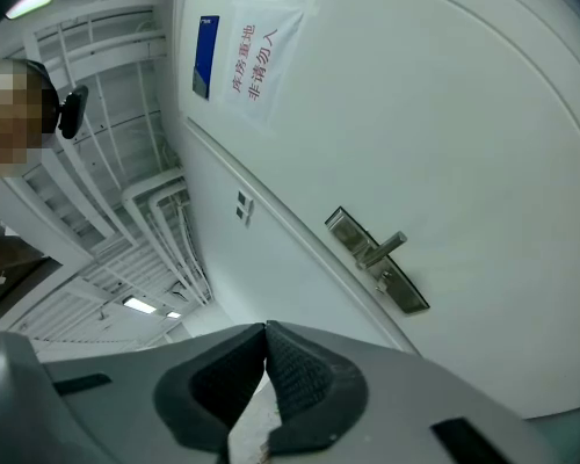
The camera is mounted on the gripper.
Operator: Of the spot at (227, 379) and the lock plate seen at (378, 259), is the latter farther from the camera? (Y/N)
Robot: Y
